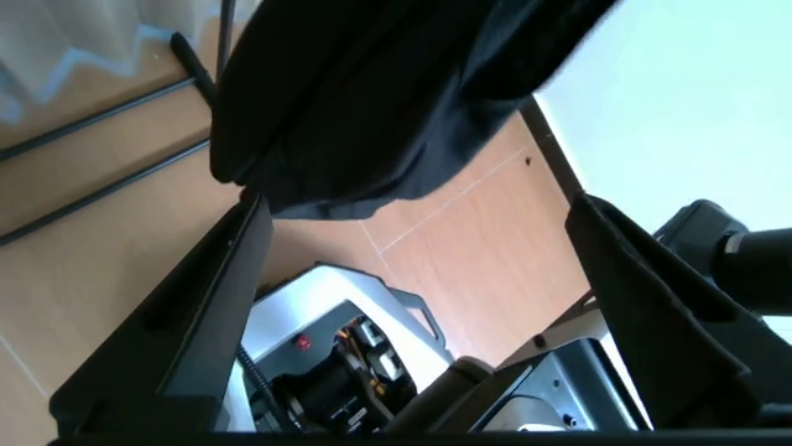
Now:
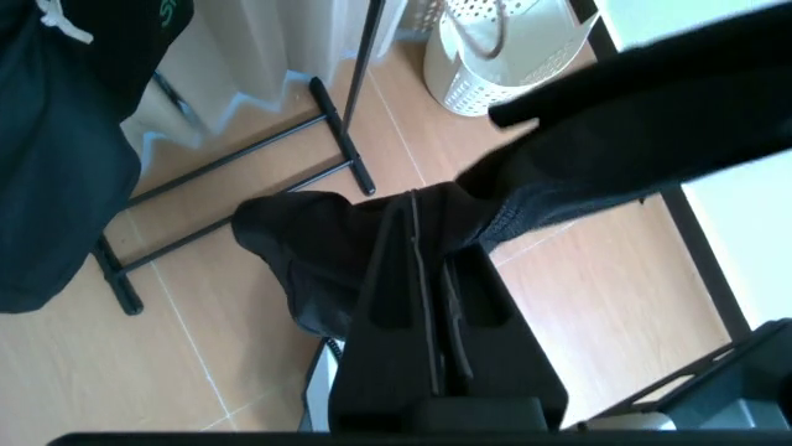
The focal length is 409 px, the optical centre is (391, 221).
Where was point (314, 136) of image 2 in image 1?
[181, 104]
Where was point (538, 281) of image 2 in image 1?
[445, 248]
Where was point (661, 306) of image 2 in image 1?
[555, 260]
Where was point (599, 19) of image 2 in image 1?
out of view
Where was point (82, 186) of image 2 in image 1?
out of view
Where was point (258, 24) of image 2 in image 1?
out of view
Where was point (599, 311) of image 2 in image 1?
[503, 271]
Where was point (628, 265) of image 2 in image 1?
[523, 224]
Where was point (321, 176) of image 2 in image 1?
[194, 149]
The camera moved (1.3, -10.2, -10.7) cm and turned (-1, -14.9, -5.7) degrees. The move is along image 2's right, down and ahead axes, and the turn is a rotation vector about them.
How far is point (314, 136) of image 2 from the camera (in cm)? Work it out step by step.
Match in image 1: (181, 104)
Lens distortion: small
With the camera's turn undone = (181, 104) rotated by (1, 14.9, 5.7) degrees = (313, 93)
Parallax in y = 93 - 136 = -43 px
Pixels from centre = 93 - 221 = -128 px
Depth = (focal length · move down - pixels from centre · move ahead) / parallax = (409 · (-10.2) - (-128) · (-10.7)) / (-43) = (-4171.8 - 1369.6) / (-43) = -5541.4 / (-43) = 128.9 cm
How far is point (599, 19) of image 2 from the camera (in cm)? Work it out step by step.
Match in image 1: out of view, so can't triangulate
Estimated depth ≈ 142.3 cm
